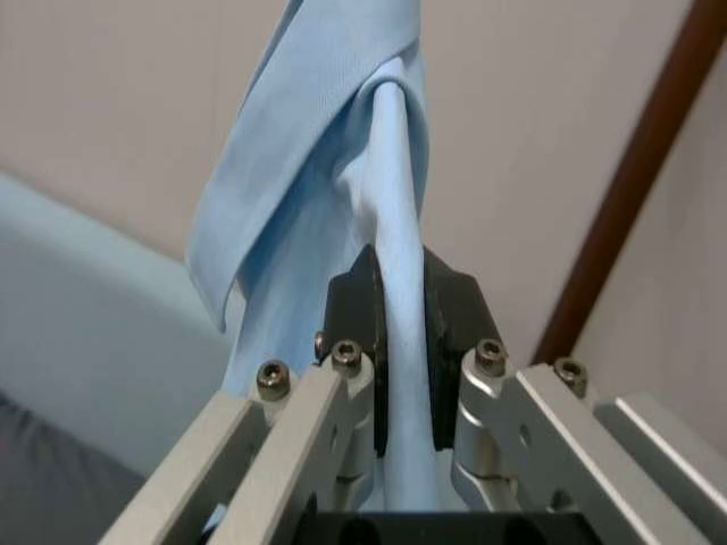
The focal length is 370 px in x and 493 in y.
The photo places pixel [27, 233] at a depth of 79 cm.
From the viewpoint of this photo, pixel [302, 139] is 15 cm away.
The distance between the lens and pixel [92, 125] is 74 cm.
